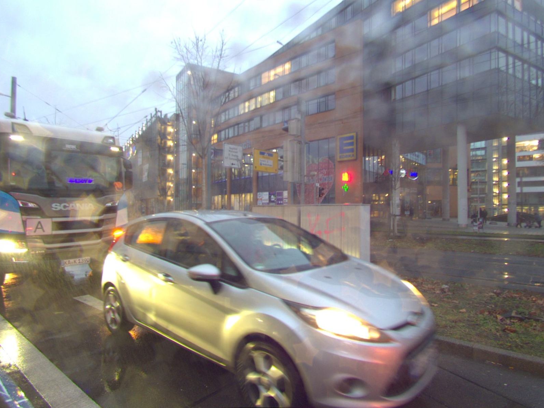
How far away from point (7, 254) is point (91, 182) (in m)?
1.89

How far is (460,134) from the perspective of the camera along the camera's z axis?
32921 millimetres

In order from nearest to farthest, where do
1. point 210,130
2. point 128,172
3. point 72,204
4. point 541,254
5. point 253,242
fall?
point 253,242 → point 72,204 → point 128,172 → point 210,130 → point 541,254

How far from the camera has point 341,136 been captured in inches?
1585

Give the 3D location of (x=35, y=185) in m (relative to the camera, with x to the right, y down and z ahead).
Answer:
(-5.14, -0.40, 7.21)

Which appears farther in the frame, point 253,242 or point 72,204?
point 72,204

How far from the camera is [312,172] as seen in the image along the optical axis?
9.10 metres

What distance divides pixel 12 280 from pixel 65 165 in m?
2.67

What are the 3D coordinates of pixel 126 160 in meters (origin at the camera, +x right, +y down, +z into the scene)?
(-3.32, -0.97, 7.63)

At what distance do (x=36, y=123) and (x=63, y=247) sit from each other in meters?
2.28

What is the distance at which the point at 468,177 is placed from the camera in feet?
108

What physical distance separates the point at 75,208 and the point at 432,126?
3565cm

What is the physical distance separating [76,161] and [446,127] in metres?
35.9

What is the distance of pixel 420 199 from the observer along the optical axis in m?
44.9

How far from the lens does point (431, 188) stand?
66167 mm

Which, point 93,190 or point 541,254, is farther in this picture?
point 541,254

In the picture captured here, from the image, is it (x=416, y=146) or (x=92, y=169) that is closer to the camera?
(x=92, y=169)

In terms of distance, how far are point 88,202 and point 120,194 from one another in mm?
681

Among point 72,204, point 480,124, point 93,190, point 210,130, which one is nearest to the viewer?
point 72,204

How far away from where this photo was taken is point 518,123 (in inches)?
1321

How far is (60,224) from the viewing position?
6.24 m

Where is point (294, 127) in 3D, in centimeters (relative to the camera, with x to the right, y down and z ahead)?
(61, -203, 927)

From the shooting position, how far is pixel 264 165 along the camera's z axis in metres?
33.6
